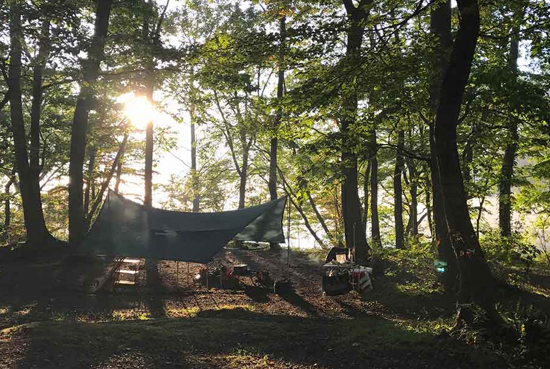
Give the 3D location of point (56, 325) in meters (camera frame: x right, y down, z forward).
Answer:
(-2.65, 1.72, 5.40)

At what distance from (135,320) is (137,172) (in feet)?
48.2

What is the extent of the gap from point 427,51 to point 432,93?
75 centimetres

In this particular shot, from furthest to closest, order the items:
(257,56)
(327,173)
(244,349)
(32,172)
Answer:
(32,172), (327,173), (257,56), (244,349)

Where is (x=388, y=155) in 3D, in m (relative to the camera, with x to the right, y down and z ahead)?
(3.35, -0.84, 12.90)

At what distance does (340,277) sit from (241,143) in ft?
42.0

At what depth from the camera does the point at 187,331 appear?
545cm

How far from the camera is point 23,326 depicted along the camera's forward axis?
5.29 meters

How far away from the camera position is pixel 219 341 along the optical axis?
510 centimetres

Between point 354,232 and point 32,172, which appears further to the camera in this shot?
point 32,172

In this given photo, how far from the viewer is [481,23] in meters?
7.87

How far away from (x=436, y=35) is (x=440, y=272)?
12.0ft

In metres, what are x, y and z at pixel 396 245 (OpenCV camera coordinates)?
(4.30, 2.16, 15.27)

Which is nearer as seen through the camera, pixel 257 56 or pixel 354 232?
pixel 257 56

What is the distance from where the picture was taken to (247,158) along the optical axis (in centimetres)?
2051

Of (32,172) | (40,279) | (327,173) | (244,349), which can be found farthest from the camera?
(32,172)

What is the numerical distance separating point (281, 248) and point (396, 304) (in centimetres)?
934

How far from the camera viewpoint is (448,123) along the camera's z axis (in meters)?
4.66

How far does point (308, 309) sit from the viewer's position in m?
7.53

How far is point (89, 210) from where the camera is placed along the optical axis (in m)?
22.1

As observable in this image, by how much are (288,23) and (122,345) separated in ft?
16.8

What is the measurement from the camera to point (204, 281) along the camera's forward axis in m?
10.2

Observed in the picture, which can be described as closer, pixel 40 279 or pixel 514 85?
pixel 514 85
